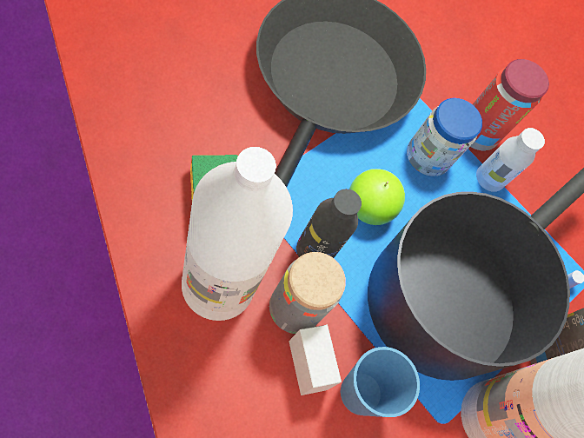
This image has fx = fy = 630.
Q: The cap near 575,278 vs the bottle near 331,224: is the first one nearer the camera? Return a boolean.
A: False
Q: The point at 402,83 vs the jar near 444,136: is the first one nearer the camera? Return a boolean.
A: False
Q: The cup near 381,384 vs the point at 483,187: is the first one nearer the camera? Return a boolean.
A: True
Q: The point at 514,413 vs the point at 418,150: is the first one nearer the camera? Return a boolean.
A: True
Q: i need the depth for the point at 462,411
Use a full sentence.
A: The point at 462,411 has a depth from the camera of 75.0 cm.
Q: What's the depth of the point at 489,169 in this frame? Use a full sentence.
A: The point at 489,169 is at a depth of 85.6 cm.
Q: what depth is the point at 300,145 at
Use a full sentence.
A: The range from the camera to the point at 300,145 is 79.1 cm.
